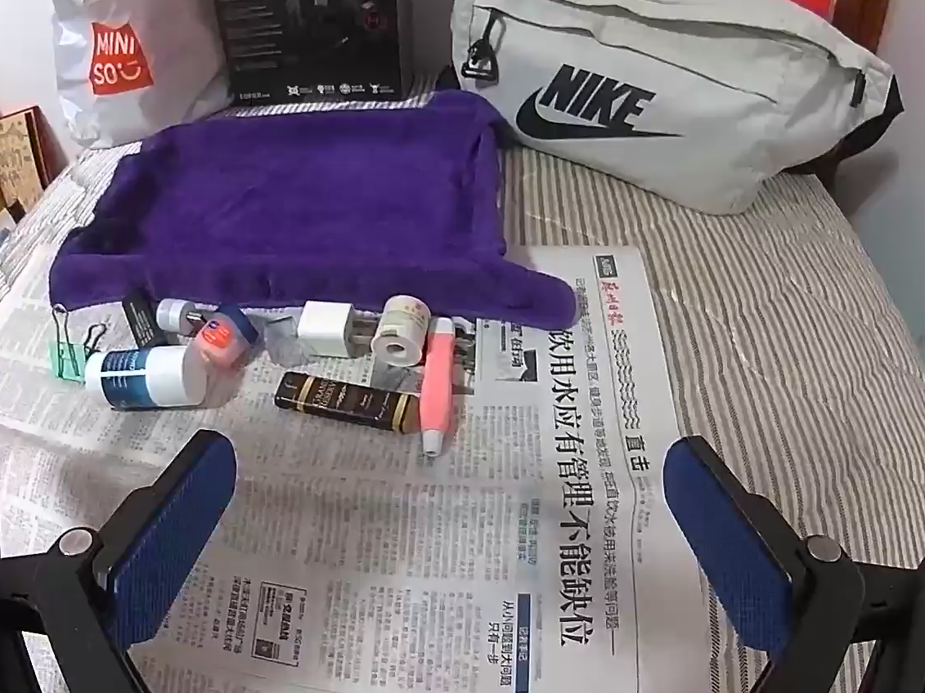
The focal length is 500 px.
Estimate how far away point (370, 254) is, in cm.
35.6
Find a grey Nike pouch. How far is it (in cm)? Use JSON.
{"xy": [661, 69], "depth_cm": 34.4}
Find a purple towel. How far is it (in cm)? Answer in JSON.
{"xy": [365, 206], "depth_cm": 39.5}
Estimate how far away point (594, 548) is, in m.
0.214
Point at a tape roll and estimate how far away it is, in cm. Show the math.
Pixel: (401, 328)
Edges: (393, 365), (407, 296)
Span in the image = sqrt((407 - 393)^2 + (365 - 296)^2) = 70 px
Real span ≈ 4.1 cm
Distance = focal length * real span / span in the image = 500 * 4.1 / 70 = 29.3 cm
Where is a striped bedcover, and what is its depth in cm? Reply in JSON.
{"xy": [792, 357], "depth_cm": 28.8}
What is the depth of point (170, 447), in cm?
24.8
